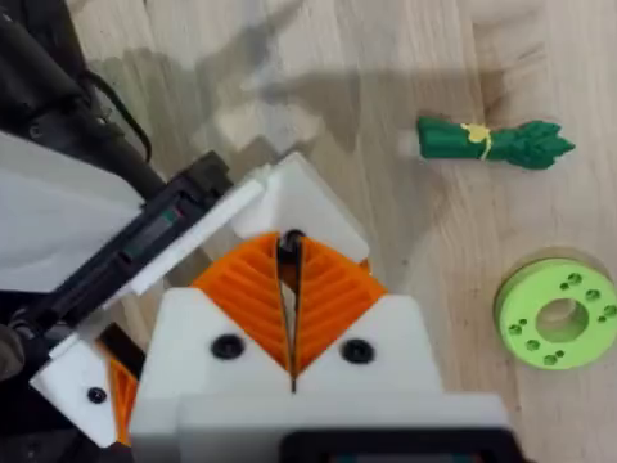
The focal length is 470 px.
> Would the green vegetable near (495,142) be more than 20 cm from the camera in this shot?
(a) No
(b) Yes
b
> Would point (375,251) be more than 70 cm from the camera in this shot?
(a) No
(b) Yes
a
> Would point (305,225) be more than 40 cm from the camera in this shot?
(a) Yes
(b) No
b
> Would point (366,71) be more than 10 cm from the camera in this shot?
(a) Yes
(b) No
a
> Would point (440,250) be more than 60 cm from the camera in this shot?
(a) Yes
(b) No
b
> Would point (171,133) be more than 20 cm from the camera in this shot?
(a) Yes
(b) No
a
